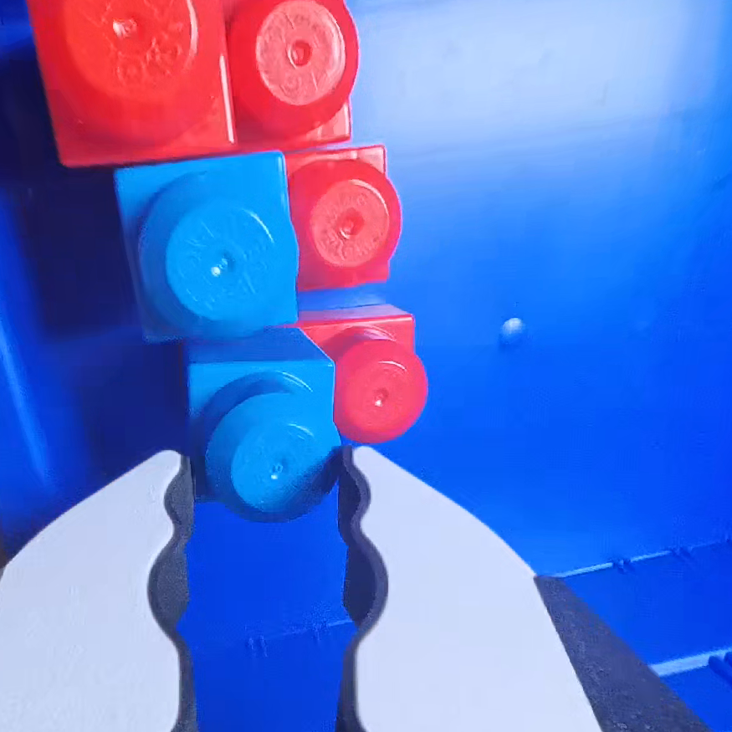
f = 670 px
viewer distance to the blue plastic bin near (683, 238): 23.0cm
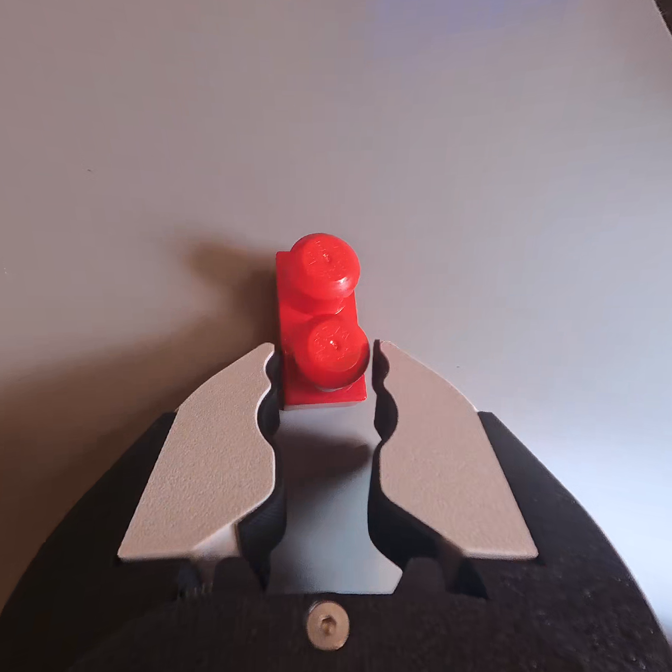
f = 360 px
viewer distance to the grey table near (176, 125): 18.5cm
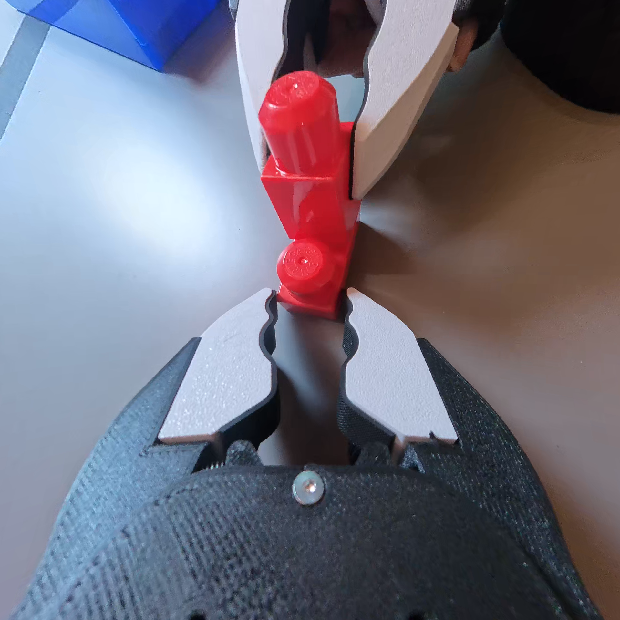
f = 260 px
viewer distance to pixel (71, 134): 22.7cm
